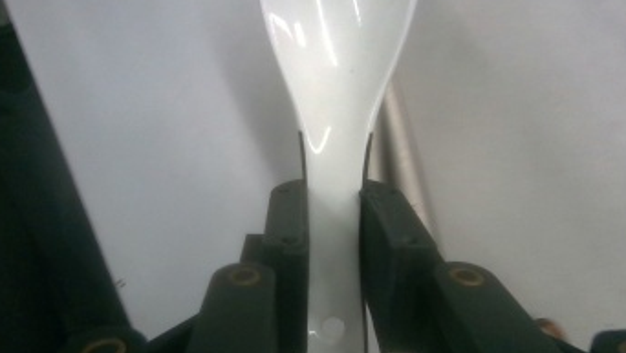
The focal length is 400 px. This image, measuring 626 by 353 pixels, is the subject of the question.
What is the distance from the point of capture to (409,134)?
149 mm

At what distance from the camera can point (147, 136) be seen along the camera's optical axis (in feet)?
0.49

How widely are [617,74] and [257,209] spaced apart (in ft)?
0.47

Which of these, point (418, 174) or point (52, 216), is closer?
point (418, 174)

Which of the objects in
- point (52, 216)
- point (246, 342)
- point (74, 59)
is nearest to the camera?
point (246, 342)

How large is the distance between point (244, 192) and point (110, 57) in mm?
79

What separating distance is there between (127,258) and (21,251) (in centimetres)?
8.3

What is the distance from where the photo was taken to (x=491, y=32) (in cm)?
15.8

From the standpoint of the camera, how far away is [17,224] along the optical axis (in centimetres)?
18.8

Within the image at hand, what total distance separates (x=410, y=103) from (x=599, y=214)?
0.251 ft

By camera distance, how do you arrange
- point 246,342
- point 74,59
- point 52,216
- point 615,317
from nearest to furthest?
point 246,342
point 615,317
point 74,59
point 52,216

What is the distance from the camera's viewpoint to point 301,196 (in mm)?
92

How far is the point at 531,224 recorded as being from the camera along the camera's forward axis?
0.14 m

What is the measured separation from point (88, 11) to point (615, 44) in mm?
210

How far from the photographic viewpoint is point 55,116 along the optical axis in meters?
0.15

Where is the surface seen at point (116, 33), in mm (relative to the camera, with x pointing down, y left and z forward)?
(-58, 81, 160)

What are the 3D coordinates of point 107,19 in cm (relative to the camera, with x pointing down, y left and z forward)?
(-6.5, 8.5, 16.2)

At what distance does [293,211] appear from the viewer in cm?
8.6

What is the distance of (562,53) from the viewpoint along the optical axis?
6.13 inches

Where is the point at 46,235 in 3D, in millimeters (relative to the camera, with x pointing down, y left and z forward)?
(28, 130, 187)

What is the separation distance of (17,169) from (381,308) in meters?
0.21

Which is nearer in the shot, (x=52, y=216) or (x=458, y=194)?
(x=458, y=194)
